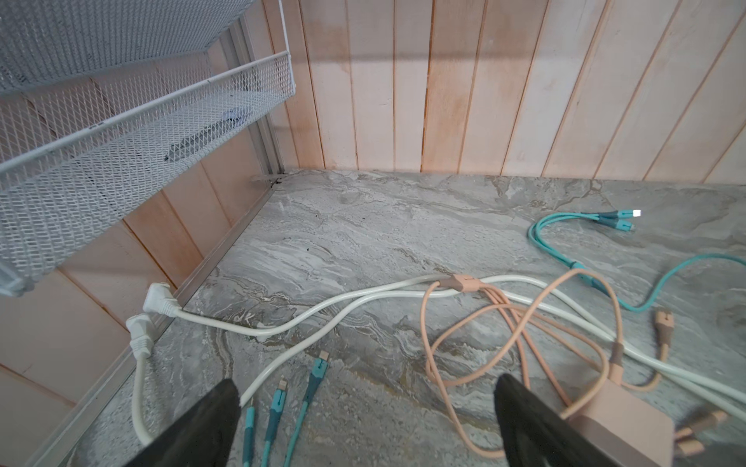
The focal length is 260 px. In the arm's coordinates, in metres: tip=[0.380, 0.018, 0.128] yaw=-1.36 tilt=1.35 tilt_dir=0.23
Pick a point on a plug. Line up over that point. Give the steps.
Plug: at (141, 326)
Going straight down, the gripper lands: below the picture
Offset right in the picture ≈ -0.225 m
Offset up in the picture ≈ 0.107 m
Picture right, in the arm's axes = (cos(yaw), sin(yaw)) = (cos(-1.36), sin(-1.36)) = (0.209, -0.978)
Picture up, in the arm's axes = (-sin(yaw), cos(yaw)) = (0.978, 0.209)
Move = offset right × picture right + offset up × picture up = -0.225 × (0.209, -0.978) + 0.107 × (0.978, 0.209) = (0.058, 0.242) m
Target = tip + move = (0.380, 0.018) + (0.058, 0.242) = (0.438, 0.260) m
Distance to move = √(0.058² + 0.242²) = 0.249 m
Already lined up (within 0.02 m)? 0.249 ≥ 0.02, so no
